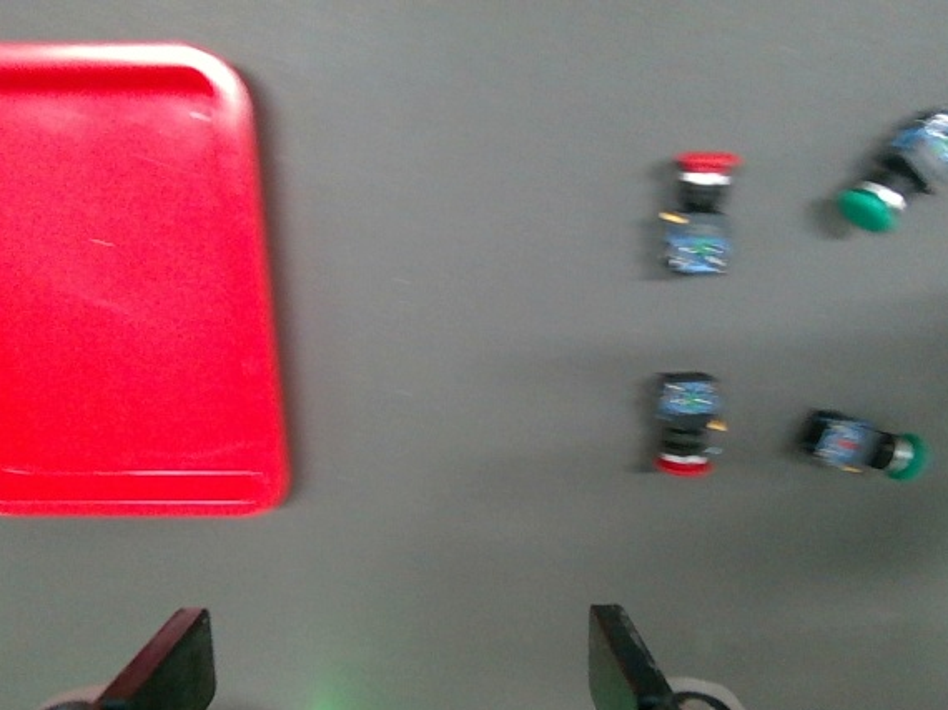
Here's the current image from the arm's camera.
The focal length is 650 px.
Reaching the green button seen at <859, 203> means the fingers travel 28.7 cm to the right, 17.4 cm up and 27.9 cm forward.
